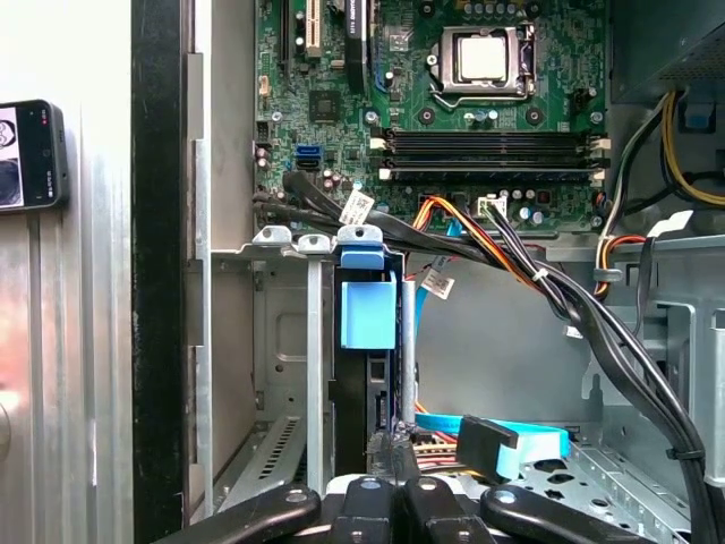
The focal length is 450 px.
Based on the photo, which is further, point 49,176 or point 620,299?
point 49,176

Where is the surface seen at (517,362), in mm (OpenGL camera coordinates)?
(115, -63, -334)

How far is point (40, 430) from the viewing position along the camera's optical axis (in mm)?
338

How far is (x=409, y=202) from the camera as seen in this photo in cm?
31.2

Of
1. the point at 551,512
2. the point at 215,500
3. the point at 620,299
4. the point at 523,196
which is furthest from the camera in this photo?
the point at 523,196

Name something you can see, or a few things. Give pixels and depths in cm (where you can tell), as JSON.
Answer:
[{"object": "light-blue flat cable", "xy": [510, 461]}, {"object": "cage", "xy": [276, 340], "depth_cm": 33.0}]

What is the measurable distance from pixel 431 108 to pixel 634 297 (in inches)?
7.08

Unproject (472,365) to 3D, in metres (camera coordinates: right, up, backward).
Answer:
(0.082, -0.066, -0.334)

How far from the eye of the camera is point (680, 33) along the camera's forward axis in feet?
0.813

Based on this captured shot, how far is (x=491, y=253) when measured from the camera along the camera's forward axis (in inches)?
10.24

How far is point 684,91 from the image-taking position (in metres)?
0.296

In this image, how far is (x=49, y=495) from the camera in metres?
0.340

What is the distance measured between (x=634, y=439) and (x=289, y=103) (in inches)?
12.54

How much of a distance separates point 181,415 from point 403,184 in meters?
0.212

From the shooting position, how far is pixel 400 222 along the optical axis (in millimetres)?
244

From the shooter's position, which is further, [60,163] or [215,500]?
[60,163]

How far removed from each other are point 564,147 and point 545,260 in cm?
7.8

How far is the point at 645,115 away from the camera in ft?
1.043
